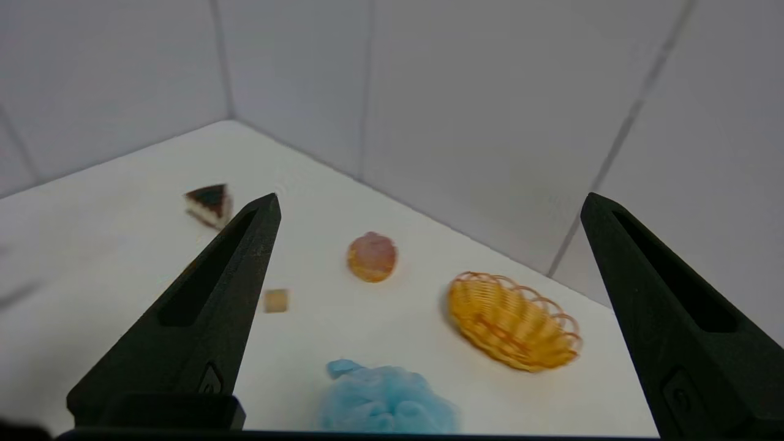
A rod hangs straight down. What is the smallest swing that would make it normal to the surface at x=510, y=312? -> about 15 degrees
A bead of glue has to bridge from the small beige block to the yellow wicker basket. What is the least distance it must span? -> about 8.8 inches
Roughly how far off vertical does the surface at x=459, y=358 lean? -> about 90 degrees
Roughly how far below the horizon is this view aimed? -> about 40 degrees
